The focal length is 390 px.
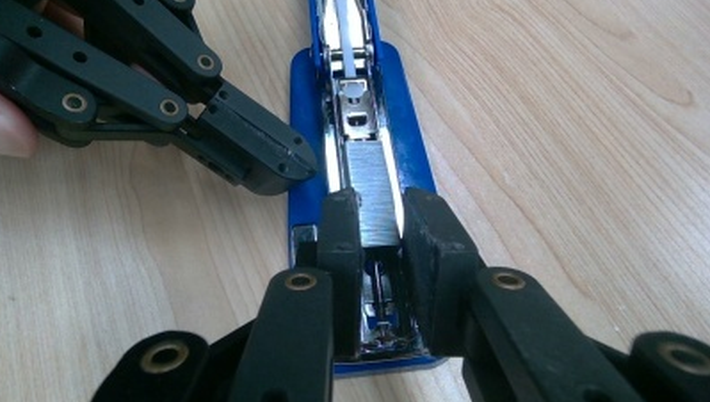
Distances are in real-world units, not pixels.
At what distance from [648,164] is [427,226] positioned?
13.7 centimetres

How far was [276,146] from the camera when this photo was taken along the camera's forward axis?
0.126 metres

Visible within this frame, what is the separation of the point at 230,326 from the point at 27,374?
7.1cm

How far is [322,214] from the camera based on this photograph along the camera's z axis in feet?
0.276

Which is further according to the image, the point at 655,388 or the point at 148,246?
the point at 148,246

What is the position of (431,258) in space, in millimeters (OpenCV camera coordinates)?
(15, 11, 74)

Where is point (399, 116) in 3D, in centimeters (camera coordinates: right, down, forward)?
(1.8, -3.4, 15.7)

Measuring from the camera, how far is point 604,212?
0.503 ft

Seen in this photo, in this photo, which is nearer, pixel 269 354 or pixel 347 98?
pixel 269 354

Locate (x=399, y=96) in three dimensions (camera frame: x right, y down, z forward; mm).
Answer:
(18, -43, 160)

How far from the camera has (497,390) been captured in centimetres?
6.1

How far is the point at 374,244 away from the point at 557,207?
97mm

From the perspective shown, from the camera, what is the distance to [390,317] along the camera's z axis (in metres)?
0.096

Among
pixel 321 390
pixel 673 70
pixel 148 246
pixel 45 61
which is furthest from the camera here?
pixel 673 70

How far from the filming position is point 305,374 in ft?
0.164

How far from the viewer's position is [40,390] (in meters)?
0.129

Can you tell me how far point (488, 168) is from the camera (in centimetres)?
16.1

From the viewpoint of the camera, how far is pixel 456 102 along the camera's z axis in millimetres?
173

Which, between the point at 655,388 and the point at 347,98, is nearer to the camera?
the point at 655,388

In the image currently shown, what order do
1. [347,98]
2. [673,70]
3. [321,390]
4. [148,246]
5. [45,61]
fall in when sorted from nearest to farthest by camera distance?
[321,390] < [45,61] < [347,98] < [148,246] < [673,70]

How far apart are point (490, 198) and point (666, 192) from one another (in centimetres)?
7.1

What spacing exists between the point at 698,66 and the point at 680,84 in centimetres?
1.5

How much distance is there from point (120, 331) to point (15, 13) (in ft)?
0.336
